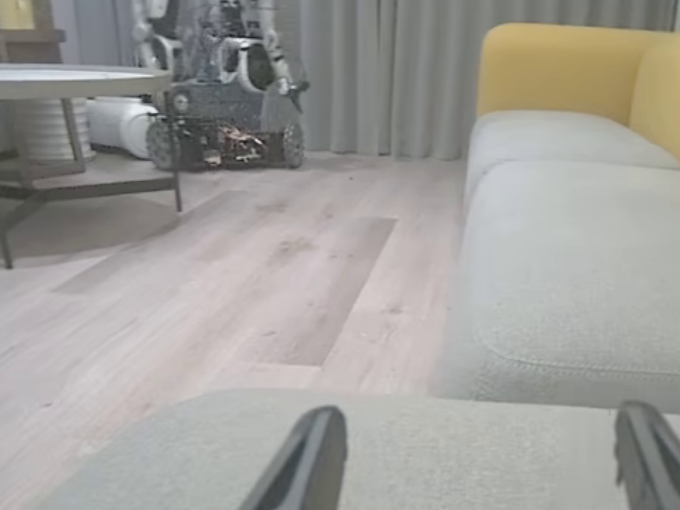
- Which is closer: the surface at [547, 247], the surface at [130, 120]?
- The surface at [547, 247]
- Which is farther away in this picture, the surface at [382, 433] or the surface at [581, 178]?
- The surface at [581, 178]
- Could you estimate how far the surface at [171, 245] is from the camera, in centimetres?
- Around 219 centimeters
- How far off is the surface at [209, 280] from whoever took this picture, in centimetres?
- Around 188 centimeters
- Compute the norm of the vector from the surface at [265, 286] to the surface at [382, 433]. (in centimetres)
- Around 141 centimeters
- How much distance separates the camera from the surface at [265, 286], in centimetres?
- Around 184 centimeters
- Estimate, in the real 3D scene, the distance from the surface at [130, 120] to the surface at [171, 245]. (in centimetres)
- Around 144 centimeters
